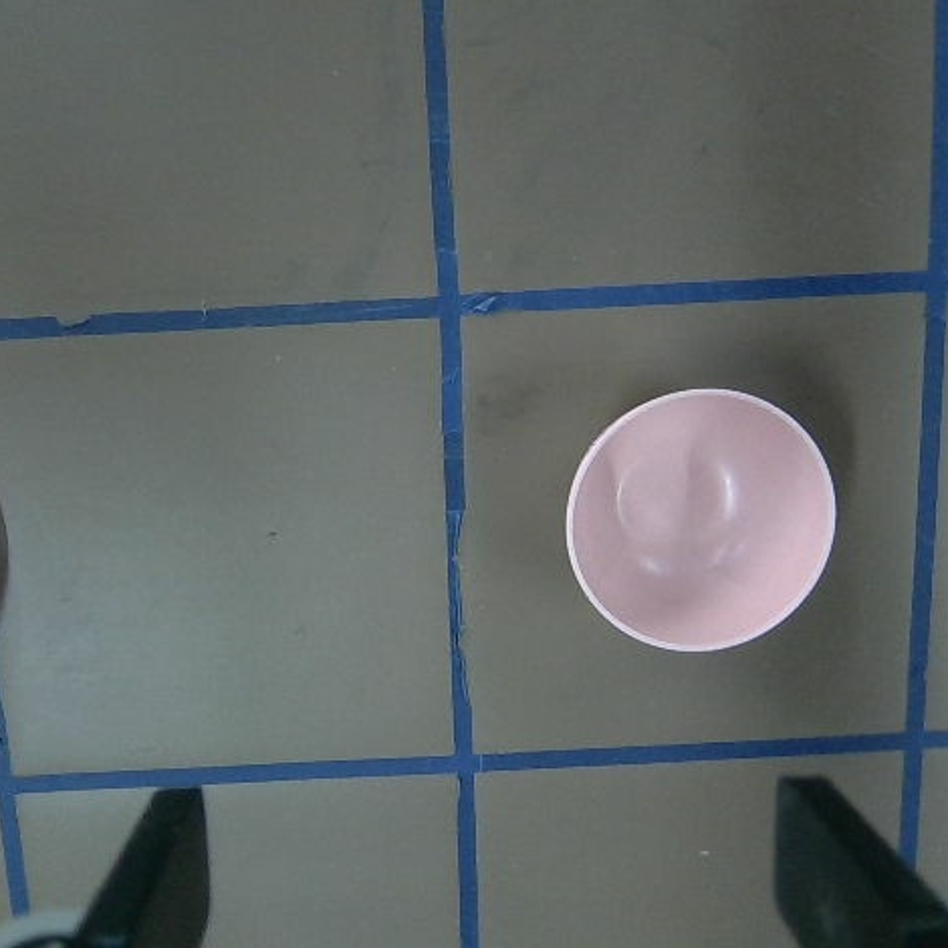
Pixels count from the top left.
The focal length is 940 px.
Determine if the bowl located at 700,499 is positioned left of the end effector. No.
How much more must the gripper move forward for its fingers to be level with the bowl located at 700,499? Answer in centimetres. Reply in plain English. The approach-axis offset between the TCP and the bowl located at 700,499 is 30.3 cm.
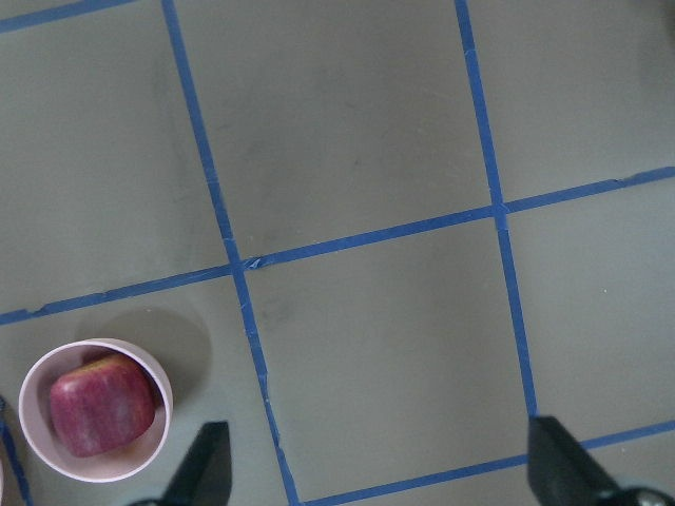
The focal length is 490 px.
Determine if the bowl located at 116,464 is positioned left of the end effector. Yes.
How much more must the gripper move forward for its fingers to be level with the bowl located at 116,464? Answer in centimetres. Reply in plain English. The approach-axis offset between the TCP and the bowl located at 116,464 is 22.9 cm.
